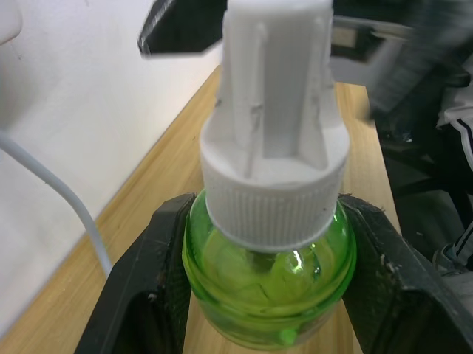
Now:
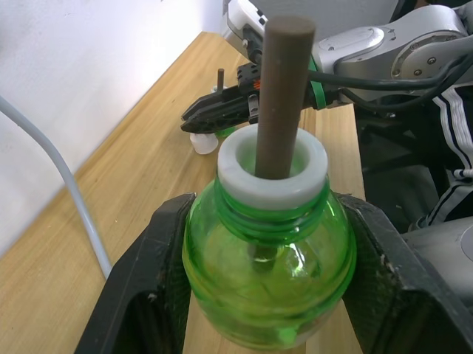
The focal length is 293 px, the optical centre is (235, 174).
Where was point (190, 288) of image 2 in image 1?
on the gripper
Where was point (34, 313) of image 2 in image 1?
out of view
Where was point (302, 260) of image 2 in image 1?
moved
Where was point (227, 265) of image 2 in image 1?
moved
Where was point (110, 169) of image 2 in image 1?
[132, 215]
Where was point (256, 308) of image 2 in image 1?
moved
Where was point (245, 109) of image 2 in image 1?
hidden
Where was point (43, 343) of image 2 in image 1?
out of view
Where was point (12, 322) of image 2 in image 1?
out of view
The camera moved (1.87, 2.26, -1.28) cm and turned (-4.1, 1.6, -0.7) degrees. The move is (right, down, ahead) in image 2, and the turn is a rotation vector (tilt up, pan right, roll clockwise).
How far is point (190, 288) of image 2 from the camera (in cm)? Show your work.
In image 1: it moves with the camera, so can't triangulate
Depth by eye ≈ 7.6 cm
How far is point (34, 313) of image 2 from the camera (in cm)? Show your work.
In image 1: out of view, so can't triangulate
Depth by eye ≈ 20.7 cm
